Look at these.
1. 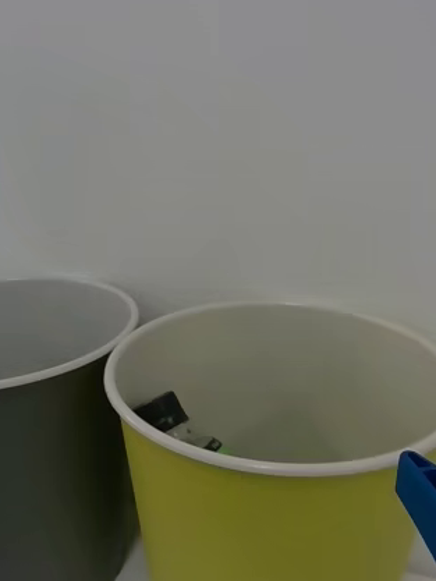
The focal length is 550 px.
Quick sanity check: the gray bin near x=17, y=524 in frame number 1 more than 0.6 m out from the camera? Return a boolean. false
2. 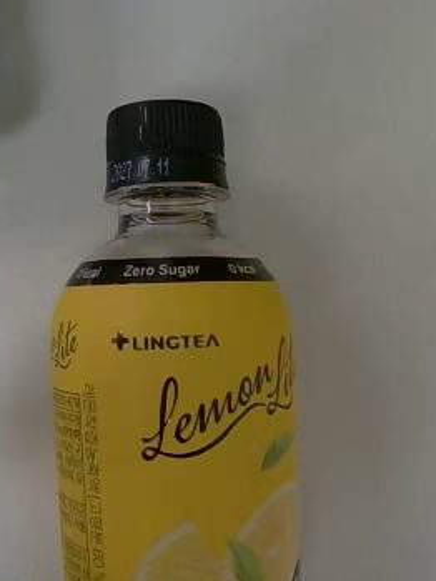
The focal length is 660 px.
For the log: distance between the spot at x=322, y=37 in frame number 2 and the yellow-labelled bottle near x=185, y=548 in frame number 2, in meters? 0.161 m
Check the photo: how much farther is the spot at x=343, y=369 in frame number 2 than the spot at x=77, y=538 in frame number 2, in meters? 0.062 m
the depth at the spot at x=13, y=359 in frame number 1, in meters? 0.475 m
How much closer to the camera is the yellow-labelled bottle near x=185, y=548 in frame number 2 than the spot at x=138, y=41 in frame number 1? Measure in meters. 0.250 m
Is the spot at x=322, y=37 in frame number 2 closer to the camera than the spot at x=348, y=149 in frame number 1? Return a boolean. true
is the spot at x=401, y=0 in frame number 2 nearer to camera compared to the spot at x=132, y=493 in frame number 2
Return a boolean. false
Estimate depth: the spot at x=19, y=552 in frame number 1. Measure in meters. 0.360 m
